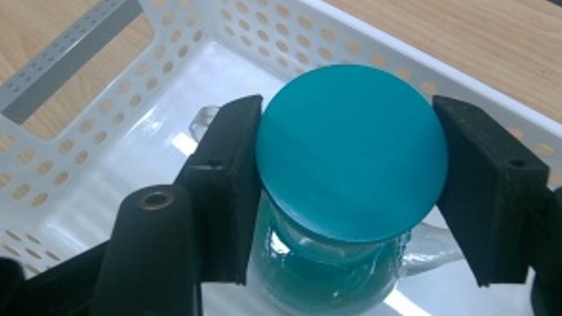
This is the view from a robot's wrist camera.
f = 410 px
Q: At a 2.2cm opening, is the teal lid narrow enough for the gripper fingers? Return a boolean.
A: False
Q: The basket near (18, 193) is the destination. Which way should the teal lid be pushed: left or right?
A: Left.
Q: In the photo, is the grey strip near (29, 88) right or left of the teal lid?
A: Left.
Q: Is the grey strip supposed to come closer to the camera or go farther from the camera to get to the teal lid?
A: Closer.
Q: Is the teal lid farther from the camera or closer to it than the basket near (18, 193)?
A: Closer.
